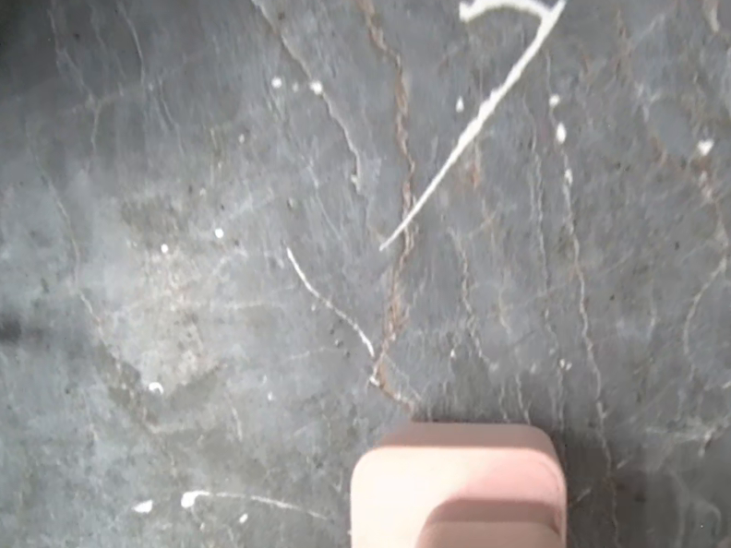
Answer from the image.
How far into the scene is the spot at (x=241, y=125), counting from the camera, in meters?

0.165

please estimate depth for the spot at (x=635, y=474)
(in meters)

0.141

How far does the camera sit from the spot at (x=96, y=284), in meters?

0.174

If you stretched a string from the spot at (x=96, y=284) straight to the spot at (x=126, y=435), how long would it be, in meters?

0.037

Along the viewing direction, how far away is the spot at (x=677, y=357), in meters?

0.138

farther from camera: the spot at (x=470, y=260) or the spot at (x=16, y=374)?

spot at (x=16, y=374)

